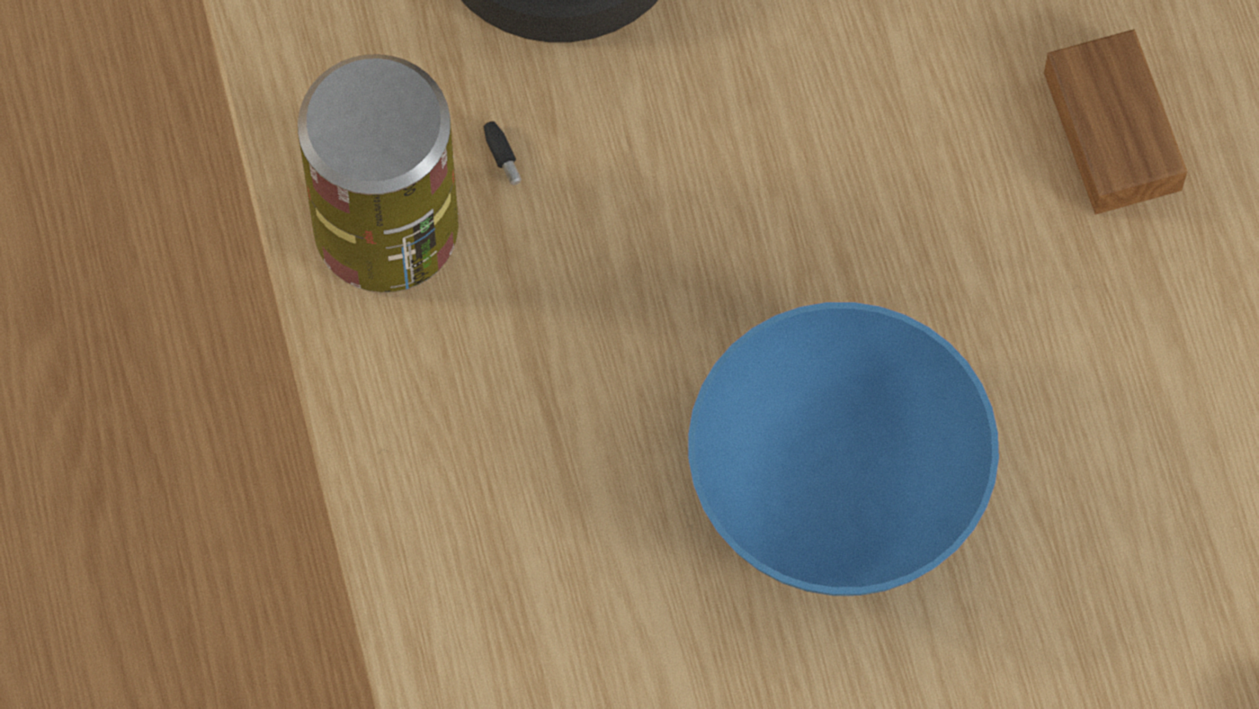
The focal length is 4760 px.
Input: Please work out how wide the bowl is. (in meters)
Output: 0.14 m.
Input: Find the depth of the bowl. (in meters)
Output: 2.12 m.
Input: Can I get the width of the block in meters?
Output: 0.05 m.
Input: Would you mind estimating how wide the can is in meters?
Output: 0.06 m.
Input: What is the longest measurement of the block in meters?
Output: 0.08 m.
